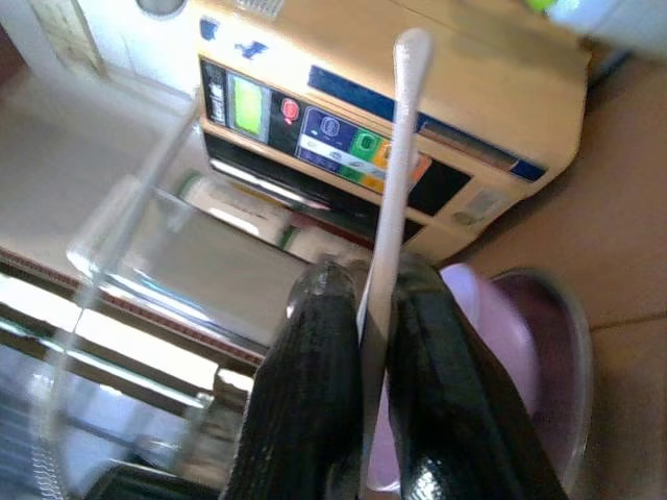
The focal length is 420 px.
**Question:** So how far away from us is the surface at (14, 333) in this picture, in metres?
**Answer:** 0.932 metres

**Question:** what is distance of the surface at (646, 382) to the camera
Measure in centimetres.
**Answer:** 17.9 centimetres

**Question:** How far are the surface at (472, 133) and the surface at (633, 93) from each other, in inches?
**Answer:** 4.2 inches

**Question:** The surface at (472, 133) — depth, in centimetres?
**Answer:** 27.3 centimetres

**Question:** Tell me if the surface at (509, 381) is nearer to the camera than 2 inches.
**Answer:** nope

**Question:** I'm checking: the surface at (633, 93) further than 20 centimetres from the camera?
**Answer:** yep

